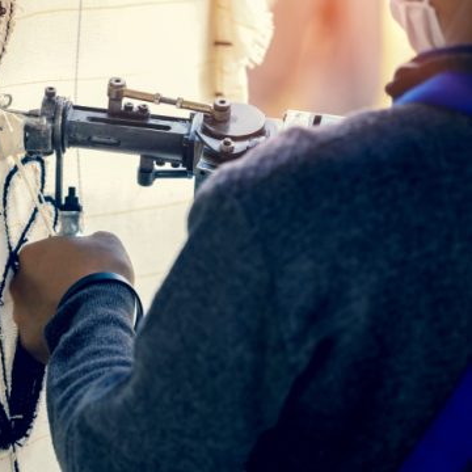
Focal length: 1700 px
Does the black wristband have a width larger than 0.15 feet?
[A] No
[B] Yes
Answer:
B
